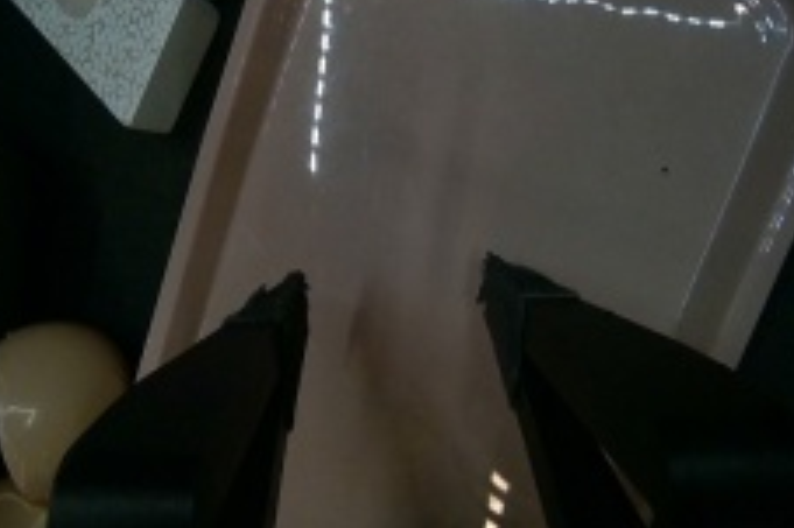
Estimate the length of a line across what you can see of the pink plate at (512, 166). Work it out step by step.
Actual span ≈ 14.9 cm
Opposite edges: (206, 144), (757, 314)
Apparent span = √((757 - 206)² + (314 - 144)²) = 577 px
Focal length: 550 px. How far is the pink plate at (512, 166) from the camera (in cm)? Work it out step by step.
Depth = focal length · actual span / apparent span = 550 · 14.9 / 577 = 14.2 cm
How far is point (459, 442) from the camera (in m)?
0.15
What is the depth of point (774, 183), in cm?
12.9
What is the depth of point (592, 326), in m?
0.10
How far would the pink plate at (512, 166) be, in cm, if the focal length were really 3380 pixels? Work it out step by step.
Depth = focal length · actual span / apparent span = 3380 · 14.9 / 577 = 87.3 cm
